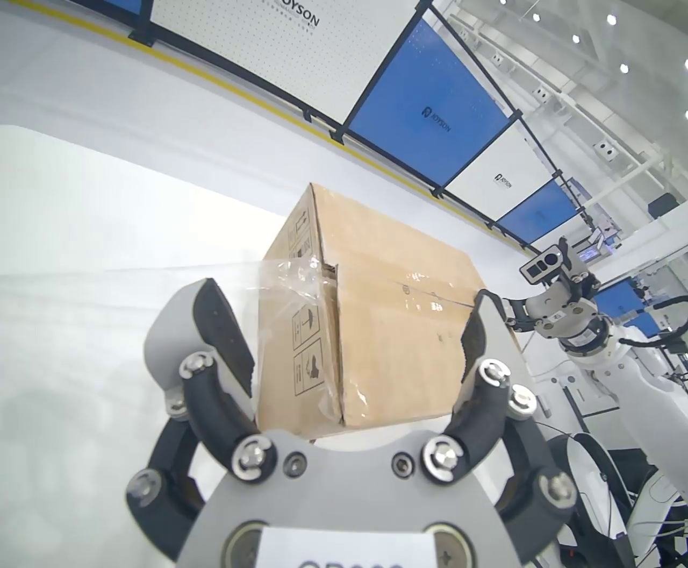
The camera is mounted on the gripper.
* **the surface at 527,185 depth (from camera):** 11 feet
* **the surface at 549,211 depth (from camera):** 13 feet
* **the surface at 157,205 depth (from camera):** 1 foot
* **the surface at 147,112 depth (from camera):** 4 feet
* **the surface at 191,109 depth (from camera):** 5 feet
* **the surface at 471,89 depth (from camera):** 7 feet
